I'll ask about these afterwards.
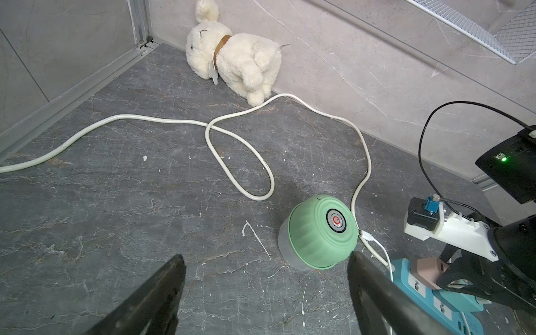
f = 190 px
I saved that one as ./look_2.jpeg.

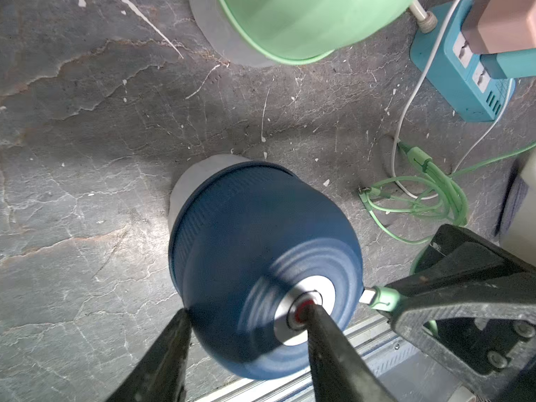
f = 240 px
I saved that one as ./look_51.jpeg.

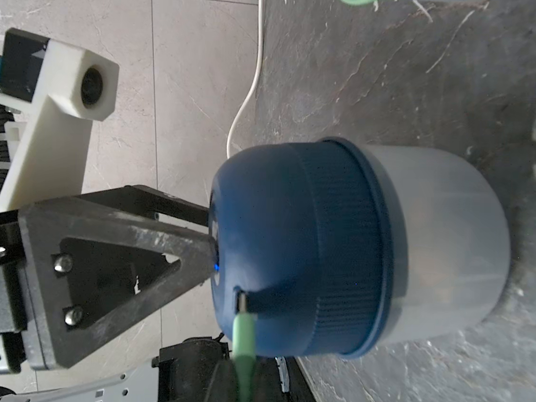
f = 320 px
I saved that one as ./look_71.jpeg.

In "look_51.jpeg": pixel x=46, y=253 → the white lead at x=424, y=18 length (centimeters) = 35.5
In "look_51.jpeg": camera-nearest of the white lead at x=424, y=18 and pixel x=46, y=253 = pixel x=46, y=253
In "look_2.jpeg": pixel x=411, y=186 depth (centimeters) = 52.6
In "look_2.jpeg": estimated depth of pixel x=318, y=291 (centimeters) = 29.6
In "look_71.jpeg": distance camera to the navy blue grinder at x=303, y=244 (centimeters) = 10.8
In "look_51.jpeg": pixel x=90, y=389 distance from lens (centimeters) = 18.4
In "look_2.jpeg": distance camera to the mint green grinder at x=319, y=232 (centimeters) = 22.9
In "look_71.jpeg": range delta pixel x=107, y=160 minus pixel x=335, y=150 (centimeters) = 45.5
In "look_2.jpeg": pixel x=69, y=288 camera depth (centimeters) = 21.4
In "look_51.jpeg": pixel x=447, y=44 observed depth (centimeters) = 22.2
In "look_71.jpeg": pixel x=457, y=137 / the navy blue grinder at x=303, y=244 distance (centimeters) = 9.9
